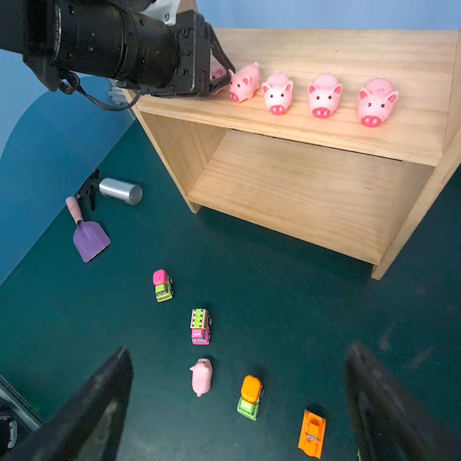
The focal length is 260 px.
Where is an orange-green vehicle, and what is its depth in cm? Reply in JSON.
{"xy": [315, 423], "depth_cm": 34.7}
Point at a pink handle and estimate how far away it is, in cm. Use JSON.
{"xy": [72, 202], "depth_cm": 67.1}
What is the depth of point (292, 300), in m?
0.456
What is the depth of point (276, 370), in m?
0.407
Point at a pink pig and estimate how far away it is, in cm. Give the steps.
Location: (379, 97)
Edge pixels: (362, 88), (389, 115)
Size in pixels = sqrt((389 - 362)^2 + (115 - 88)^2) = 38 px
Actual size ≈ 3.4 cm
Depth = focal length * actual size / size in pixels = 260 * 3.4 / 38 = 23.3 cm
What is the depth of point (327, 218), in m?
0.453
